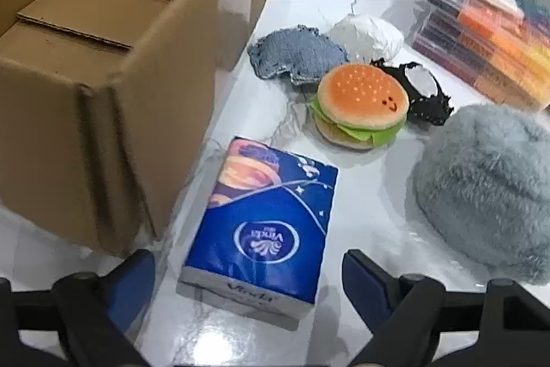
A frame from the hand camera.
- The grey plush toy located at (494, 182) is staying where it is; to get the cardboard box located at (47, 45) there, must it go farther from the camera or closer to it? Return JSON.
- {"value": "closer"}
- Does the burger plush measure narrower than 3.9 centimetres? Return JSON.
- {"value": false}
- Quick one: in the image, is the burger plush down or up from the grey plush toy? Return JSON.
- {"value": "up"}
